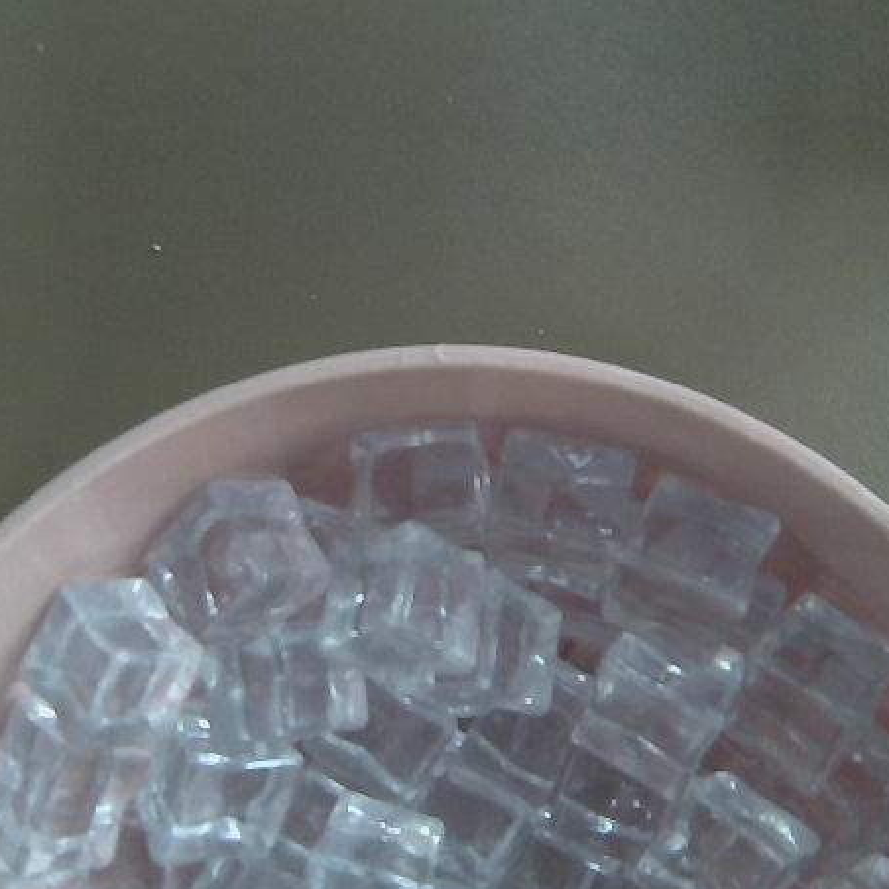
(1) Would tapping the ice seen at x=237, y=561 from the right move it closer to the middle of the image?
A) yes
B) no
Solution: B
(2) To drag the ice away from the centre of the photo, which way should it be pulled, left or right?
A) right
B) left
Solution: B
